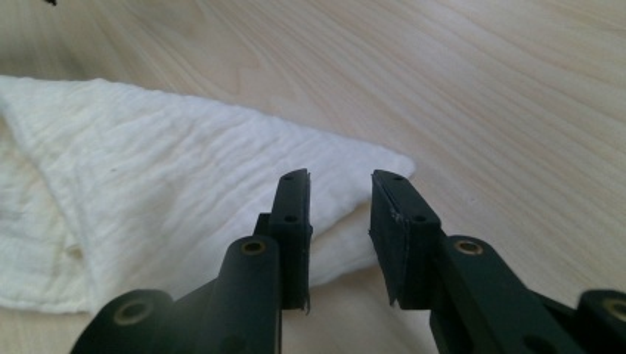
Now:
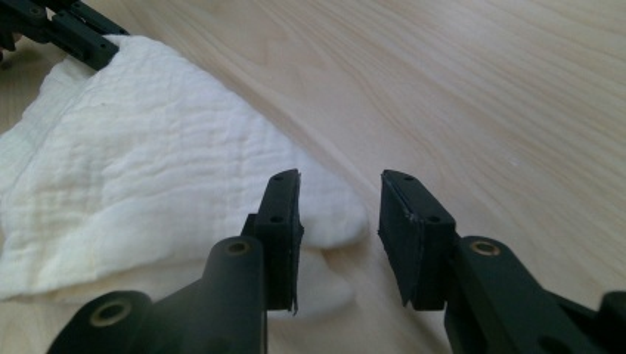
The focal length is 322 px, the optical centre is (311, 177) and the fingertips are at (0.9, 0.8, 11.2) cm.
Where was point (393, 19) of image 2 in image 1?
[362, 48]
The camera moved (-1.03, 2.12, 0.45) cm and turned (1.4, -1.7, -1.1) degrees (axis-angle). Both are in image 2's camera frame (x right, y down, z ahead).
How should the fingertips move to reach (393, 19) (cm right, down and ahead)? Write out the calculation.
Match in image 1: (362, 48)
Lens distortion: small
With the camera's turn undone = (362, 48) rotated by (-1.4, 1.7, 1.1) degrees = (374, 57)
Shift in y = 57 - 19 = 38 px
Pixels from centre = 57 - 177 = -120 px
Depth = (focal length * move down - pixels from centre * move ahead) / shift = (322 * 2.12 - (-120) * 0.45) / 38 = (682.64 - (-54)) / 38 = 736.64 / 38 = 19.4 cm
Right of the camera = (x - centre x) * depth / focal length = (393 - 311) * 19.4 / 322 = 4.9 cm
Down from the camera = (y - centre y) * depth / focal length = (19 - 177) * 19.4 / 322 = -9.5 cm
Offset = (right, down, depth) - fingertips = (4.9, -9.5, 19.4) - (0.9, 0.8, 11.2) = (4.0, -10.3, 8.2) cm
Between the fingers? no
